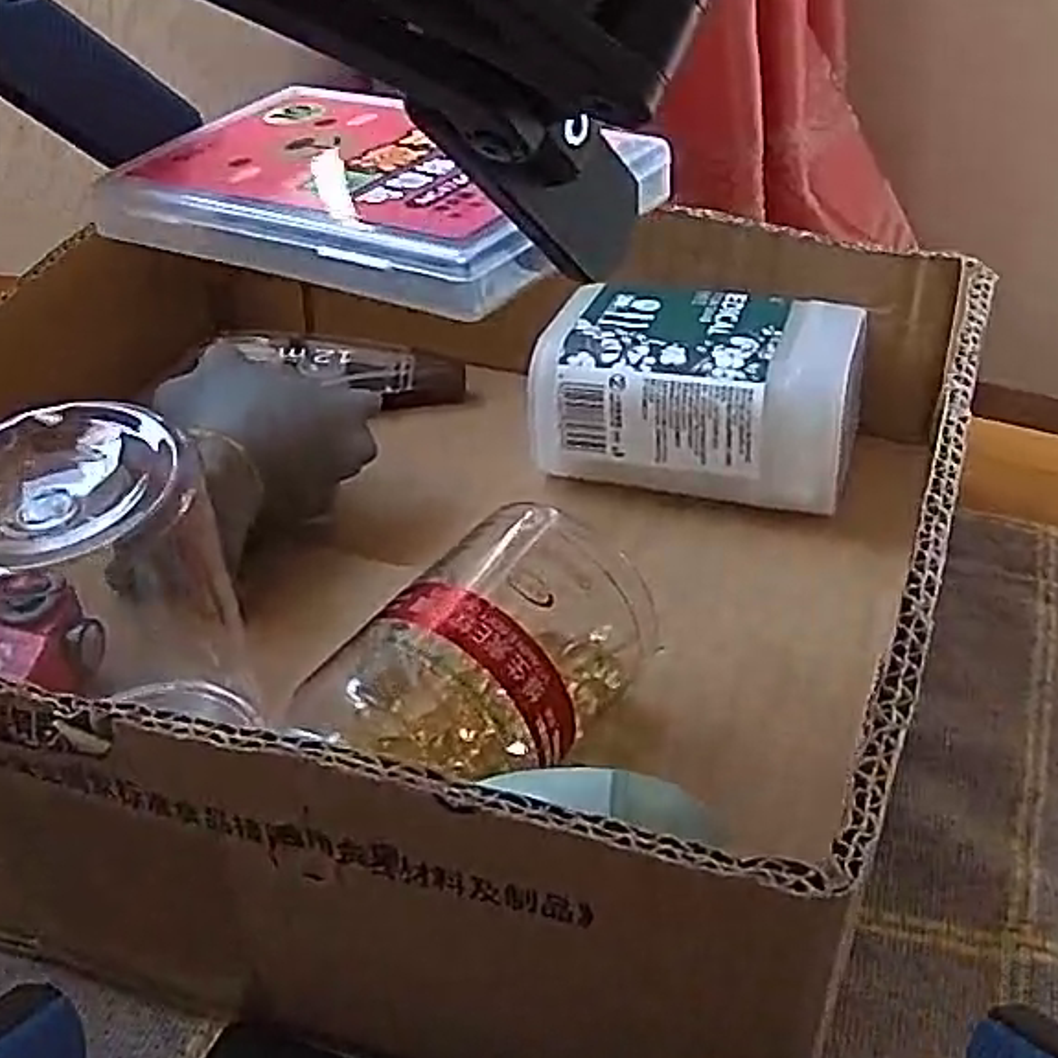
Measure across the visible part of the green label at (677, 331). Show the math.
True size ≈ 5.4 cm
Edges: (576, 322), (779, 342)
Size in pixels = √((779 − 576)² + (342 − 322)²) = 204 px
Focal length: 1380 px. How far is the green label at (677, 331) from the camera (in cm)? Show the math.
Distance from the camera = focal length × true size ÷ size in pixels = 1380 × 5.4 ÷ 204 = 36.5 cm
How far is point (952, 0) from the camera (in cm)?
116.8
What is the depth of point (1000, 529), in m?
0.38
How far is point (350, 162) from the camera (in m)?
0.21
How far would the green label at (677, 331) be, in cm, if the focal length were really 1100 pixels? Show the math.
Distance from the camera = focal length × true size ÷ size in pixels = 1100 × 5.4 ÷ 204 = 29.1 cm
